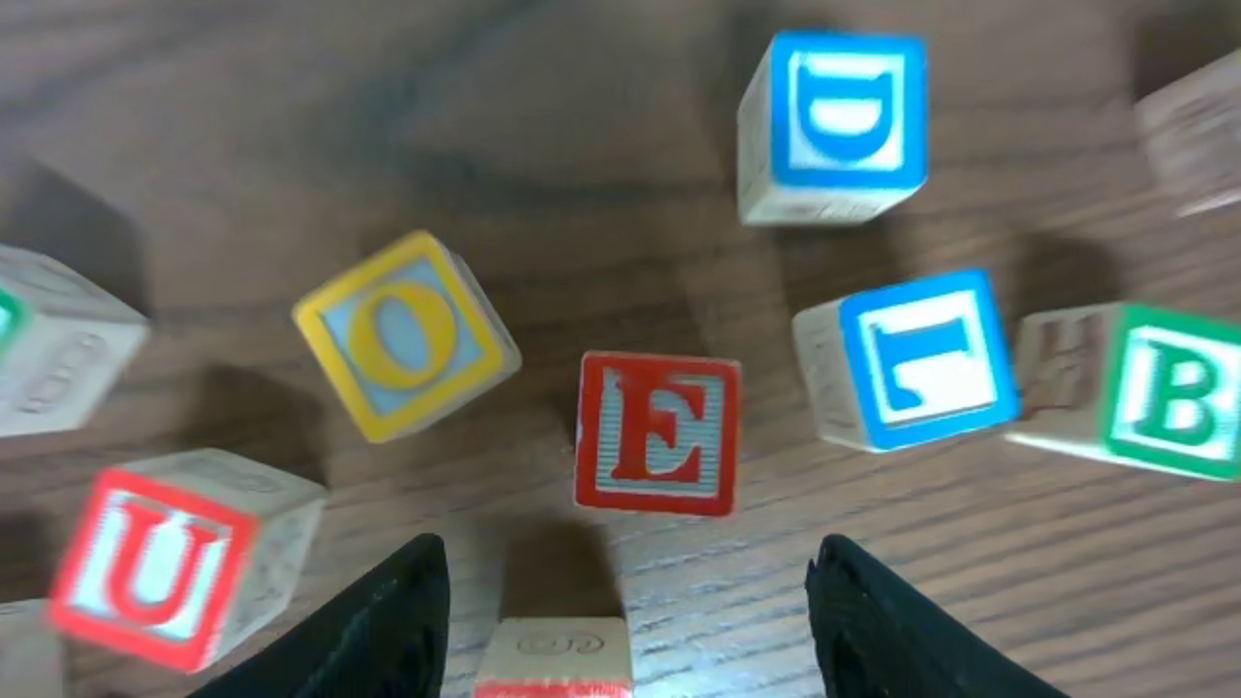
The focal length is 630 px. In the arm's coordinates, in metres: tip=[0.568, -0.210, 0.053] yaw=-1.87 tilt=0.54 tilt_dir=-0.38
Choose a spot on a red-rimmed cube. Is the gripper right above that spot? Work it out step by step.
Red-rimmed cube: at (553, 660)
Going straight down, the gripper lands at: (609, 514)
Offset right in the picture ≈ -0.011 m
Offset up in the picture ≈ -0.024 m
Picture right, in the arm's axes = (cos(yaw), sin(yaw)) = (cos(-1.87), sin(-1.87)) = (-0.295, -0.956)
Picture up, in the arm's axes = (-sin(yaw), cos(yaw)) = (0.956, -0.295)
Move = offset right × picture right + offset up × picture up = -0.011 × (-0.295, -0.956) + (-0.024) × (0.956, -0.295) = (-0.020, 0.018) m
New position = tip + move = (0.568, -0.210) + (-0.020, 0.018) = (0.548, -0.192) m
Length of the move = √((-0.020)² + 0.018²) = 0.027 m
Lined up (within 0.02 m)? 0.027 ≥ 0.02, so no
